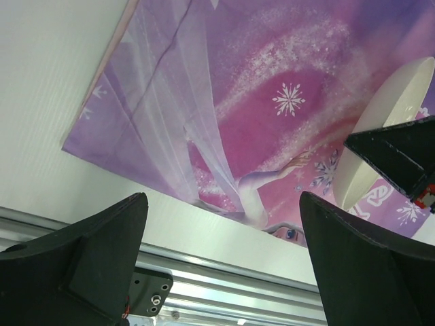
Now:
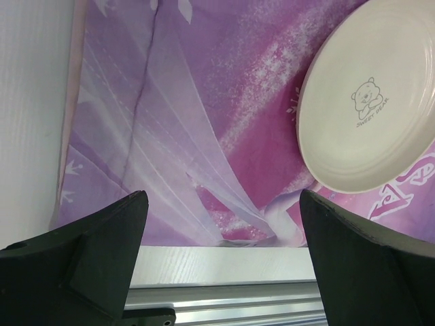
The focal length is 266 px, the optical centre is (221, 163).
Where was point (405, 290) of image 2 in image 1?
on the gripper
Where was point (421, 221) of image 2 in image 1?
hidden
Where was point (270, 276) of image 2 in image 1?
[255, 265]
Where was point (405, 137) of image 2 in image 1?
hidden
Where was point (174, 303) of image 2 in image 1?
[172, 271]
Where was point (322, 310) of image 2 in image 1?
[297, 316]
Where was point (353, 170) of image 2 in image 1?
hidden
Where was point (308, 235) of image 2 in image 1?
on the gripper
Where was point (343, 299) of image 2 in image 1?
on the gripper
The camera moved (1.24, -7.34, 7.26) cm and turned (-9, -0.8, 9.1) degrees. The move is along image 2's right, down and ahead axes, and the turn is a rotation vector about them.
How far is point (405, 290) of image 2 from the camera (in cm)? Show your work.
Same point in image 1: it moves with the camera, so can't triangulate
Depth ≈ 6.3 cm
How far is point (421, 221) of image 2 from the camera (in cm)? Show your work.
Same point in image 1: hidden, so can't triangulate
Depth ≈ 42.2 cm
